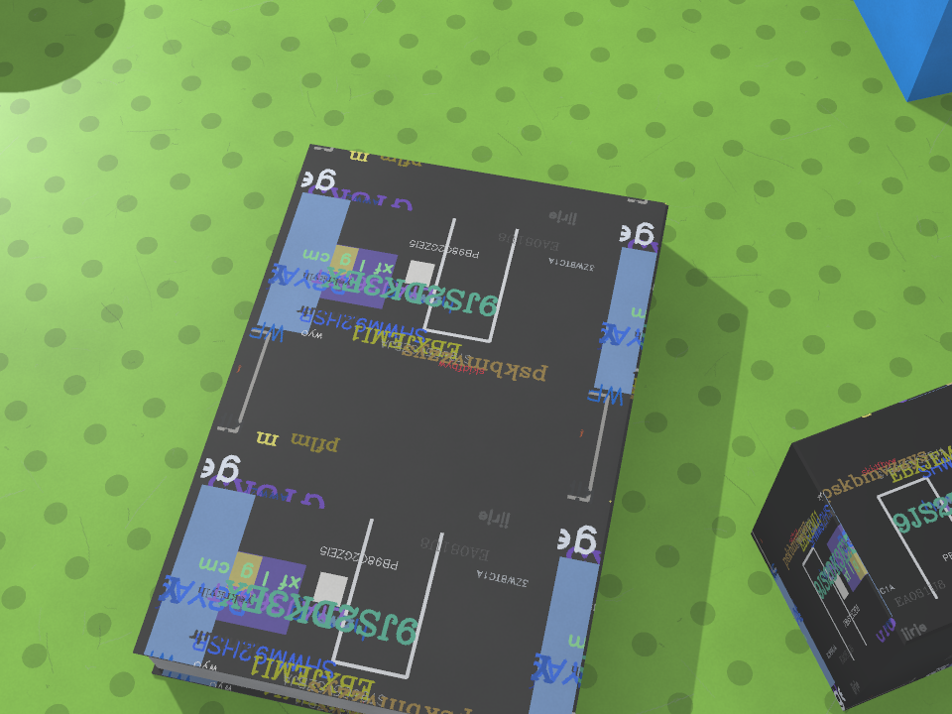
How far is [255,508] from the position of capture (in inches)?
16.50

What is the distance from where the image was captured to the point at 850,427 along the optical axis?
0.374 m

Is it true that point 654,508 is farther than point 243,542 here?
Yes

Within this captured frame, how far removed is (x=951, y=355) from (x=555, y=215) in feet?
0.489

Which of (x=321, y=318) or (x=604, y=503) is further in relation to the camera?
(x=321, y=318)

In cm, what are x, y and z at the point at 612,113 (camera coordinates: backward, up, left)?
(-52.3, 9.7, -5.4)

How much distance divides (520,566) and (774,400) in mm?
117

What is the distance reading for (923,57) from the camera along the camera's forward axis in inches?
19.69

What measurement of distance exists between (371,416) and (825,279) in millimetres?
177

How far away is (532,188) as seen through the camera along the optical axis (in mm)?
476

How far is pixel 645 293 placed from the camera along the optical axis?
1.489ft

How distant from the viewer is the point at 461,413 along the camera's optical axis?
1.422 feet

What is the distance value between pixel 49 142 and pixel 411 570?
0.791 ft

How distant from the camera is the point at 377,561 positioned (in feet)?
1.344

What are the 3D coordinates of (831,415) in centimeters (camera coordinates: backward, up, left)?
(-45.8, -2.0, -12.4)

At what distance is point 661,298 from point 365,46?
167 mm

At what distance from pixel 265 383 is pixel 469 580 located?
0.097 meters

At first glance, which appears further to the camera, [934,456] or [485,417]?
[485,417]

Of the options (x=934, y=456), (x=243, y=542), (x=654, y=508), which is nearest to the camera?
(x=934, y=456)

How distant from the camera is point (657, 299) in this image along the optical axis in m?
0.481

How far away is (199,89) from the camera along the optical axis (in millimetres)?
533

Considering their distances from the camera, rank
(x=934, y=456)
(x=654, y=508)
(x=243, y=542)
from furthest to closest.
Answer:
(x=654, y=508) → (x=243, y=542) → (x=934, y=456)

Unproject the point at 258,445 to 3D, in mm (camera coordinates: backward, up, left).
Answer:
(-430, -29, 71)
